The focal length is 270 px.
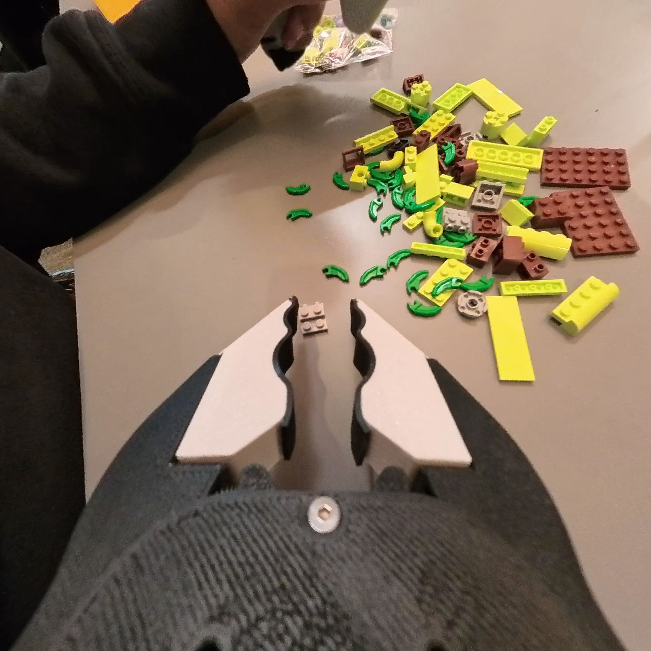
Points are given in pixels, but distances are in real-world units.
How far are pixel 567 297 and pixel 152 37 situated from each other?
1.022ft

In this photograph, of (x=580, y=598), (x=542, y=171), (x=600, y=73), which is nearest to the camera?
(x=580, y=598)

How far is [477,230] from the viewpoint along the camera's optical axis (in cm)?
17.4

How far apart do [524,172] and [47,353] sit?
33.3cm

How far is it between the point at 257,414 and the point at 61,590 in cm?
4.2

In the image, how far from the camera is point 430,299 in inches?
6.39

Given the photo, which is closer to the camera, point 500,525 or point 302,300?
point 500,525

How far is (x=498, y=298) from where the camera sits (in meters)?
0.157

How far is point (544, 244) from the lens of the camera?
15.9cm

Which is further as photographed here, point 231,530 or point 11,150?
point 11,150

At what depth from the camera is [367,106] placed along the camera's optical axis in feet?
0.781

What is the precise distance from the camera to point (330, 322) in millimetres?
170

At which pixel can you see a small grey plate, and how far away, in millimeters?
(315,326), 168 millimeters

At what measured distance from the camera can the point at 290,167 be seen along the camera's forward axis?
22.5 centimetres

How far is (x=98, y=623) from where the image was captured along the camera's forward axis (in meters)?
0.038

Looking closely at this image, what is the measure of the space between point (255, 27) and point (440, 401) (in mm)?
274

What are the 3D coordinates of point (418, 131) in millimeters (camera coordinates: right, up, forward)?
(73, 150, 212)

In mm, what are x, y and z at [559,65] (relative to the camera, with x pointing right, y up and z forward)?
(189, 210, 221)
